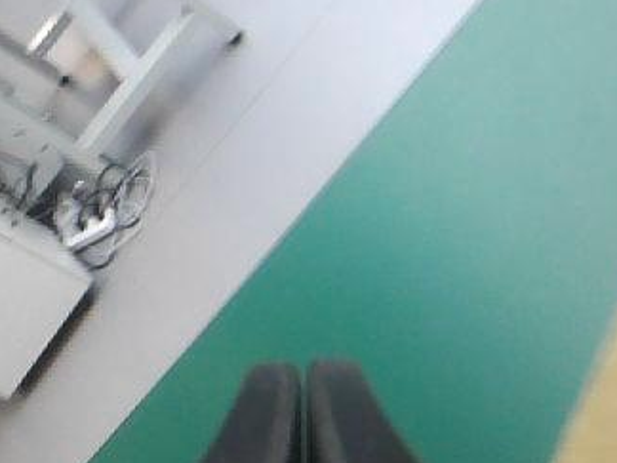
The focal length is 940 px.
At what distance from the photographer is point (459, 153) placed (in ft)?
2.061

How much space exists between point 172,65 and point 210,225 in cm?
74.2

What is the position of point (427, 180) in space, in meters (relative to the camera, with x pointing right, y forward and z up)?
(0.081, 0.638, 0.035)

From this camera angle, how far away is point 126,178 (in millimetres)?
2720

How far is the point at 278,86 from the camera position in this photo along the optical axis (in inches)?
94.00

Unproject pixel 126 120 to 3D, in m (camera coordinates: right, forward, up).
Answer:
(-0.559, 2.871, 0.340)

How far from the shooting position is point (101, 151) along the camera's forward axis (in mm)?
2729

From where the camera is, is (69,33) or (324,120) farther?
(69,33)

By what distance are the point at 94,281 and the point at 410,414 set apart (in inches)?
83.88

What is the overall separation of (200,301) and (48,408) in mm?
569

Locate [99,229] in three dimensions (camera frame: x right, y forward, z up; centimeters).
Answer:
(-59.5, 268.1, 0.6)

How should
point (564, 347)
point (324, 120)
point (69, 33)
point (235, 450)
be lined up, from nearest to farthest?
point (235, 450) → point (564, 347) → point (324, 120) → point (69, 33)

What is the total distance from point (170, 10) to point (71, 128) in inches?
20.53

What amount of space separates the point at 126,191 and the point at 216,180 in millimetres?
427

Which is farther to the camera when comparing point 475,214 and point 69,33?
point 69,33

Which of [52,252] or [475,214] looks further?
[52,252]

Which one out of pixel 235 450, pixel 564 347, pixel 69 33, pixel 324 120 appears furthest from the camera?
pixel 69 33

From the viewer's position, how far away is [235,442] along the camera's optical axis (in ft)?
0.313

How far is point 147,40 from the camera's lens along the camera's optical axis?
116.89 inches

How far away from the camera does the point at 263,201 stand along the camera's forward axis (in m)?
2.214

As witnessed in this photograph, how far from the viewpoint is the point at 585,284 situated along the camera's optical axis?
508 millimetres

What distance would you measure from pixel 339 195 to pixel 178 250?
5.630 ft

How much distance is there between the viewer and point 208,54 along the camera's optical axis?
2729 mm
